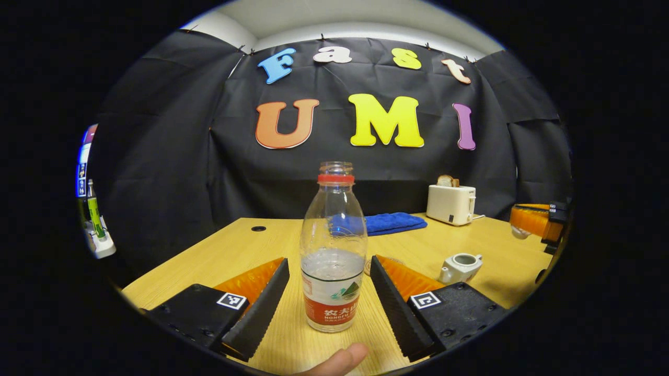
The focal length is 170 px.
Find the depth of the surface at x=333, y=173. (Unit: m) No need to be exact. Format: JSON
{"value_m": 0.12}

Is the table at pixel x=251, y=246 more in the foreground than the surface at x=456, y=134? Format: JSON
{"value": true}

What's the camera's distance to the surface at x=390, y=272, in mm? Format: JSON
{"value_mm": 111}

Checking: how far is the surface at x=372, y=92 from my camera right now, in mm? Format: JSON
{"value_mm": 623}

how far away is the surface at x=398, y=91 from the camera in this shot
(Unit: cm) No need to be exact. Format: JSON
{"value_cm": 62}

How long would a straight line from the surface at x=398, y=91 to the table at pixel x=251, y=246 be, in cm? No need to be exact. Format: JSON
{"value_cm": 90}

